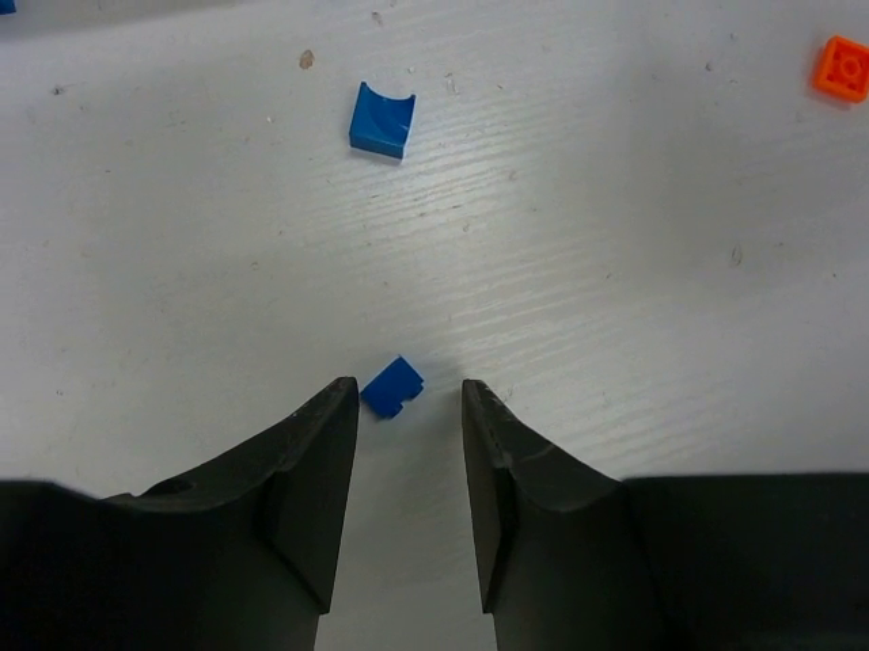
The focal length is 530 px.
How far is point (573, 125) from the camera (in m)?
0.16
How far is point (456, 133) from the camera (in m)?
0.16
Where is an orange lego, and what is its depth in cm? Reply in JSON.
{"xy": [843, 67], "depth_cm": 16.8}
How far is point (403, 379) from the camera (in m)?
0.15
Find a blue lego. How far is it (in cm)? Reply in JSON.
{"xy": [382, 118], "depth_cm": 15.0}
